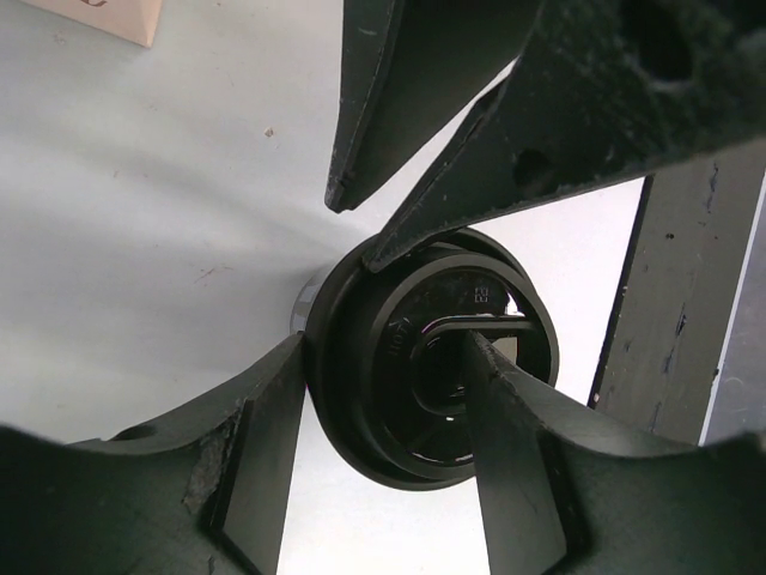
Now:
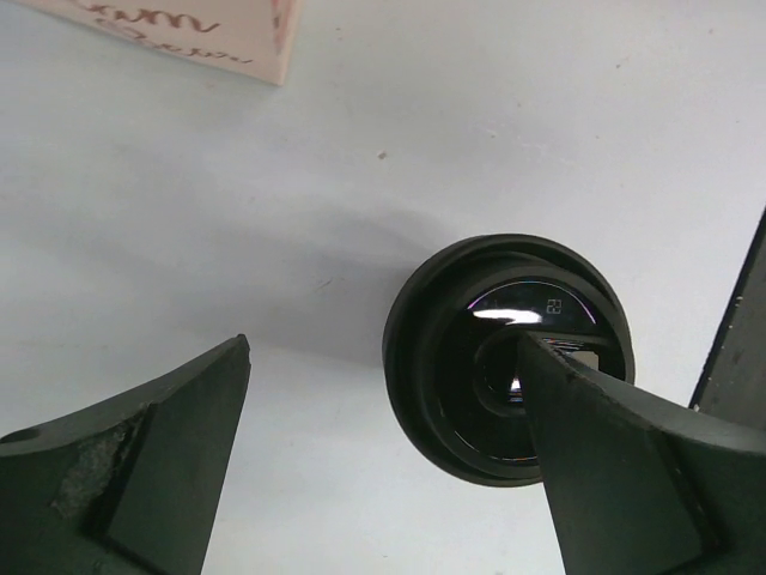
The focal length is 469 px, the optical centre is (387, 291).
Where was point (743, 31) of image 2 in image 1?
hidden
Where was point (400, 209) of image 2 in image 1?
[291, 191]
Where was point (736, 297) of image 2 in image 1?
[622, 287]
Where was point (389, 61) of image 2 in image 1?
[274, 34]
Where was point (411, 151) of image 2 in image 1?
[301, 130]
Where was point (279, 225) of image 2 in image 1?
[149, 205]
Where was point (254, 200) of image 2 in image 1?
[117, 175]
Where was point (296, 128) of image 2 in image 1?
[168, 97]
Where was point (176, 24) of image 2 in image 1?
out of view
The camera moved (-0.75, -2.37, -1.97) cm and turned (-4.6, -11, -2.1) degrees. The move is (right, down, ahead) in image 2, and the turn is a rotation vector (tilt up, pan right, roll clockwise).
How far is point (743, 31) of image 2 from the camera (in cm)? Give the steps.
In image 1: hidden, so can't triangulate
Estimated depth: about 27.1 cm
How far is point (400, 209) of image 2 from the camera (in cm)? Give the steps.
In image 1: (291, 191)
Lens distortion: small
Without the rotation = (291, 191) rotated by (4.6, 11, 2.1) degrees = (386, 151)
Parallax in y = 151 - 209 = -58 px
Pixels from centre = 151 - 291 = -140 px
Depth = (focal length * move down - pixels from centre * move ahead) / parallax = (469 * (-2.37) - (-140) * (-1.97)) / (-58) = (-1111.53 - 275.8) / (-58) = -1387.33 / (-58) = 23.9 cm
